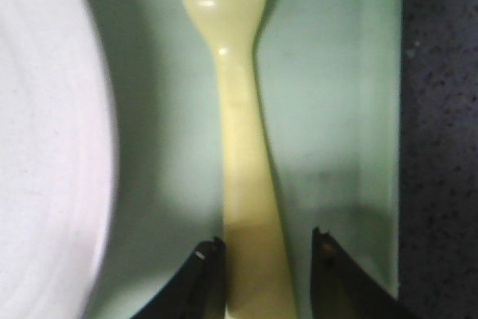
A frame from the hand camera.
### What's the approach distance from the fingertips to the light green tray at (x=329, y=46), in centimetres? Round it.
3

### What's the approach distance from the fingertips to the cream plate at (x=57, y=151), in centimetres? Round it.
2

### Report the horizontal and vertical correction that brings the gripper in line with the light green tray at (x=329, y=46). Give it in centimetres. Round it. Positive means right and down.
(+2, -6)

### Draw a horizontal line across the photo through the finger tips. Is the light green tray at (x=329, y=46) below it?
no

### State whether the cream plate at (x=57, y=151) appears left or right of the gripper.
left

